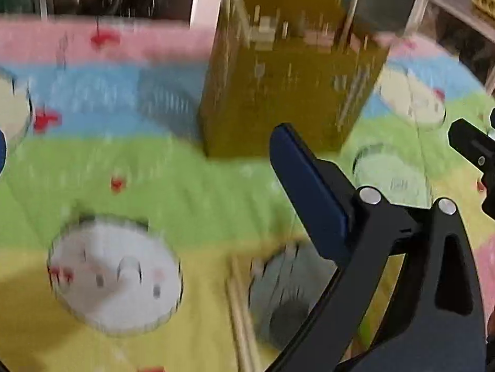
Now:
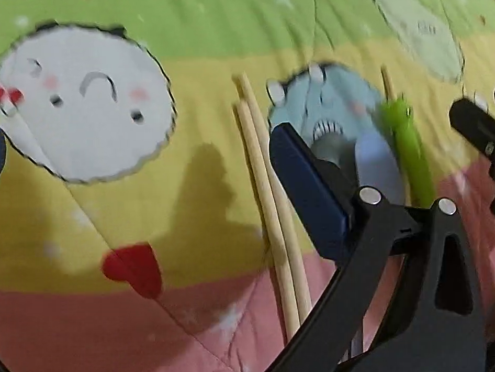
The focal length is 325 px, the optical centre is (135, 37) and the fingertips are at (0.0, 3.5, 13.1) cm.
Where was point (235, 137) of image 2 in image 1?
[224, 304]
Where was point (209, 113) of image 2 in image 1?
[206, 287]
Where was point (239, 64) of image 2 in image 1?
[231, 248]
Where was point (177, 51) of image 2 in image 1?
[186, 239]
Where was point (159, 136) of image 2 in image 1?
[171, 304]
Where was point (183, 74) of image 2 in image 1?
[190, 257]
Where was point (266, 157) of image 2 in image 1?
[244, 319]
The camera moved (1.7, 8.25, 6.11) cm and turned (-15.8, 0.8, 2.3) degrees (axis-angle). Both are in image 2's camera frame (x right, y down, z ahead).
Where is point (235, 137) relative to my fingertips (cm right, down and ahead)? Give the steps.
Match in image 1: (224, 304)
Lens distortion: too large to triangulate
Depth by eye ≈ 14.5 cm
Right of the camera ≈ 4.8 cm
Down from the camera ≈ 4.8 cm
From the fingertips = (right, down, depth) − fingertips = (4.8, 4.8, 14.5) − (0.0, 3.5, 13.1) = (4.8, 1.3, 1.4) cm
Between the fingers? maybe
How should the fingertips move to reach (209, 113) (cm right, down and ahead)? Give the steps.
Match in image 1: (206, 287)
Lens distortion: too large to triangulate
Depth by eye ≈ 15.4 cm
Right of the camera ≈ 3.6 cm
Down from the camera ≈ 3.8 cm
From the fingertips = (right, down, depth) − fingertips = (3.6, 3.8, 15.4) − (0.0, 3.5, 13.1) = (3.6, 0.3, 2.3) cm
Between the fingers? no
